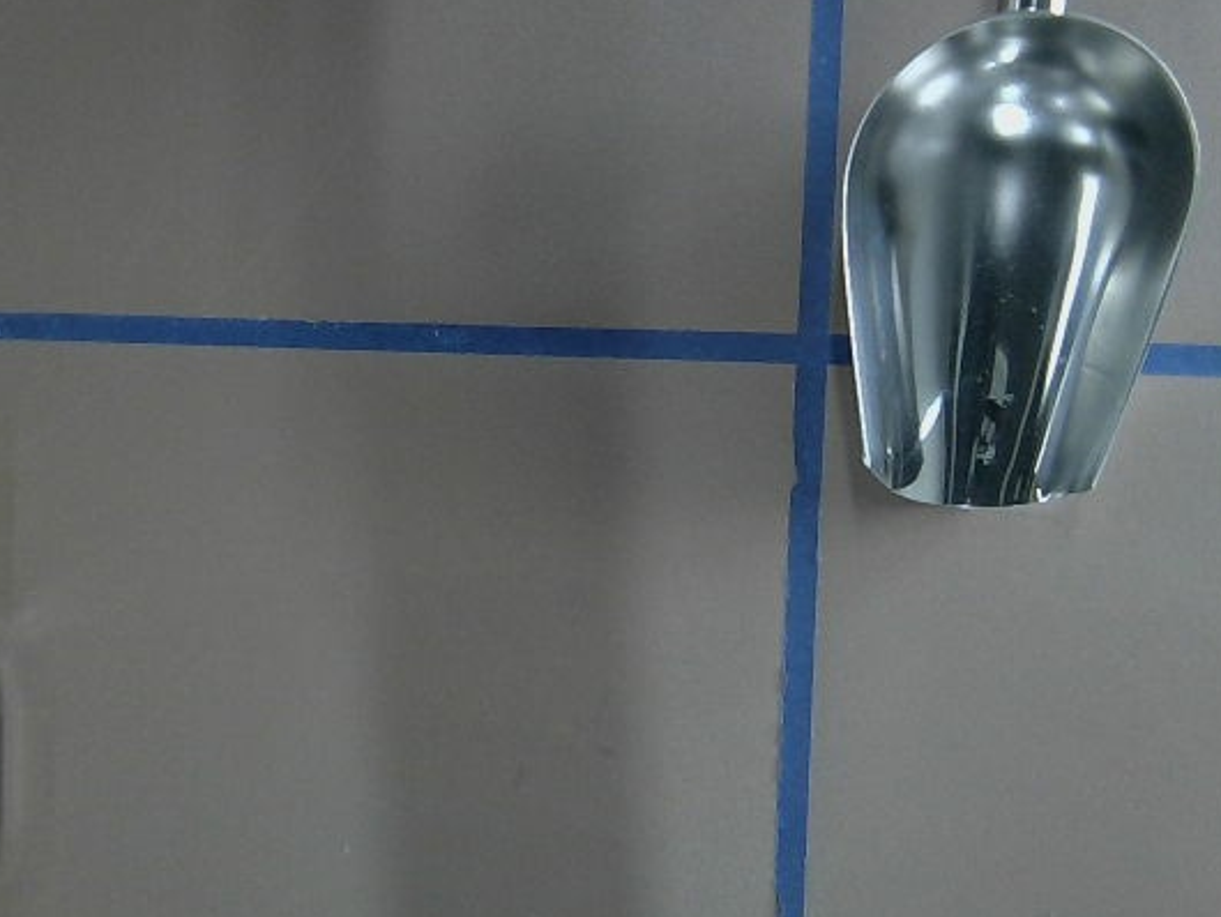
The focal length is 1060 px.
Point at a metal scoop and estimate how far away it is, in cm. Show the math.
Pixel: (1021, 167)
Opposite edges: (854, 147), (1182, 220)
Size in pixels = sqrt((1182 - 854)^2 + (220 - 147)^2) = 336 px
Real size ≈ 9.4 cm
Depth = focal length * real size / size in pixels = 1060 * 9.4 / 336 = 29.7 cm
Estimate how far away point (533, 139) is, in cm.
36.1
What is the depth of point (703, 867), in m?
0.358
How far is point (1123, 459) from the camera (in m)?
0.341
